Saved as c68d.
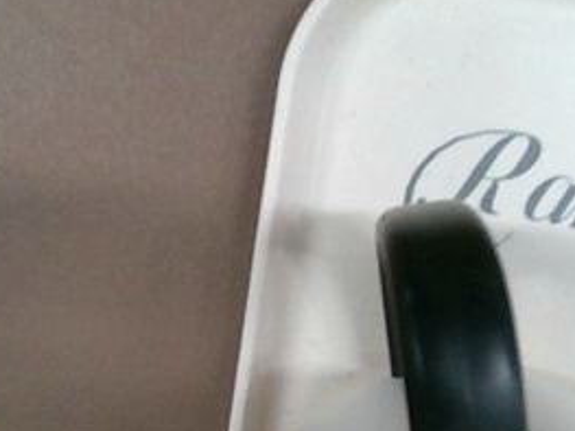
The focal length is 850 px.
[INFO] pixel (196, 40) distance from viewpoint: 186 mm.
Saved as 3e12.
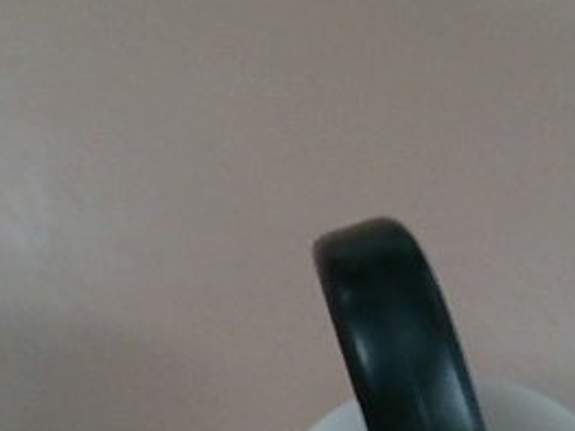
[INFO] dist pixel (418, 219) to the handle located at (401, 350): 310 mm.
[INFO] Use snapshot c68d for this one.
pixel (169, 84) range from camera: 187 mm.
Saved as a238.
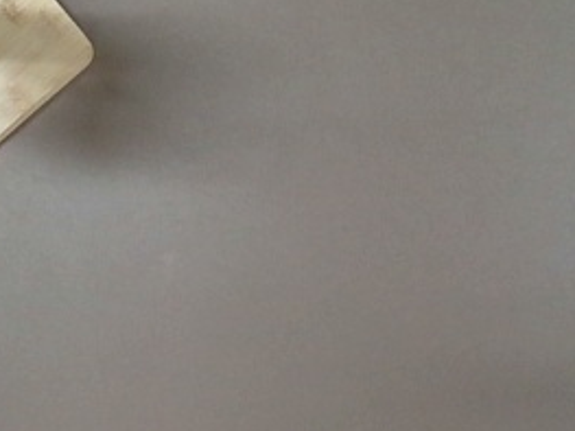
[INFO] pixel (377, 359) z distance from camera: 626 mm.
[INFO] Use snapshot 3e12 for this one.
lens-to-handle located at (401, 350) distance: 119 mm.
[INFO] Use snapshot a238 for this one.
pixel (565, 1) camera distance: 639 mm.
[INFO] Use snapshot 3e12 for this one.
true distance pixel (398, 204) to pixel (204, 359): 123 mm.
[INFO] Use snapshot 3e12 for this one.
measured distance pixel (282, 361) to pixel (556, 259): 146 mm.
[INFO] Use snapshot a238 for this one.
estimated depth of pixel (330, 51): 641 mm.
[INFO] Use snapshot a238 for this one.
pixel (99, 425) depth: 628 mm.
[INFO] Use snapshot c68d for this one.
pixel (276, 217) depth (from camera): 179 mm.
